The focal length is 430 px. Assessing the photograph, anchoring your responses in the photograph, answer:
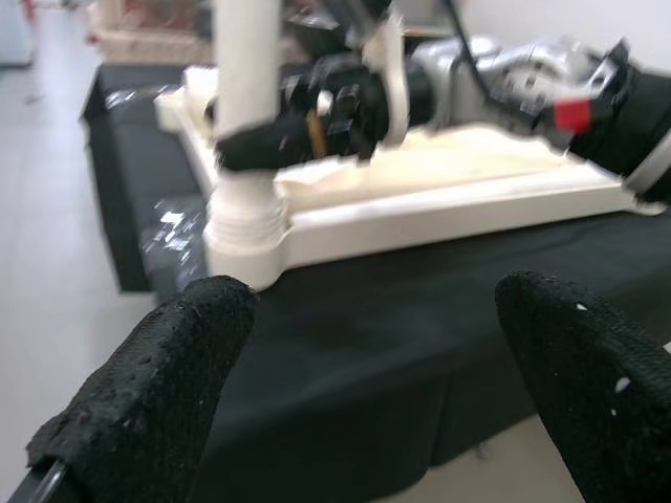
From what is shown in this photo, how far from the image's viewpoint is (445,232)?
1.298ft

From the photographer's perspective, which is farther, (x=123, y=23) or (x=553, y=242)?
(x=123, y=23)

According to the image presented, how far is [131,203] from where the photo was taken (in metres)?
0.402

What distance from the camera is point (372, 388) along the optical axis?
289mm

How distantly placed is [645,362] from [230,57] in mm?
246

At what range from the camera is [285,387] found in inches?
10.16

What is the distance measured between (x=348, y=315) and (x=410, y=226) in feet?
0.356

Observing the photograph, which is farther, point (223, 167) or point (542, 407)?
point (223, 167)

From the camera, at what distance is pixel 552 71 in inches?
9.45

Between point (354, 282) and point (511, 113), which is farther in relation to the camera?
point (354, 282)

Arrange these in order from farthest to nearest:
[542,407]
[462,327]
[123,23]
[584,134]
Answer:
[123,23], [462,327], [584,134], [542,407]

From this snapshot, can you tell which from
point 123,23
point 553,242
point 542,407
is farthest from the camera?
point 123,23

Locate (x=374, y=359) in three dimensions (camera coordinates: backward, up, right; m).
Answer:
(-0.289, -0.072, 0.024)

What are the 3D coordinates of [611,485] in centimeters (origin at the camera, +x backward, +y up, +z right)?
(-6.4, -3.5, 4.1)

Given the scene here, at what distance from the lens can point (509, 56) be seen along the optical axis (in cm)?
25.2

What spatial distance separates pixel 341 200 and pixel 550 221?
0.785ft

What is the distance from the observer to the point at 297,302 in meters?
0.313

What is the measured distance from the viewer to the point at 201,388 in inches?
2.85

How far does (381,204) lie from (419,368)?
14.1cm

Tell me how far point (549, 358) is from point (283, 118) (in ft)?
0.687

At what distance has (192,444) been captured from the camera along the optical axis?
0.069 m

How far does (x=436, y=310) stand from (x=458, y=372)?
49mm

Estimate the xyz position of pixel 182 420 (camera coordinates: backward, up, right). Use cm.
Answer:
(-6.6, -2.6, -2.4)
